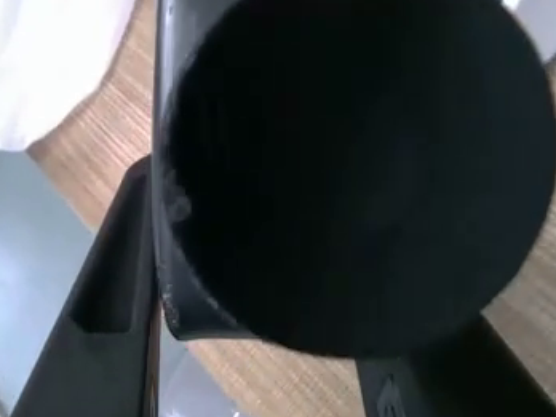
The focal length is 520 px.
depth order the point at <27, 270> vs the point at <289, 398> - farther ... point at <27, 270>
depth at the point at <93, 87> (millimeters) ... 303
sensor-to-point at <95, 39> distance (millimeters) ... 280
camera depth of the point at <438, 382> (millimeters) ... 80
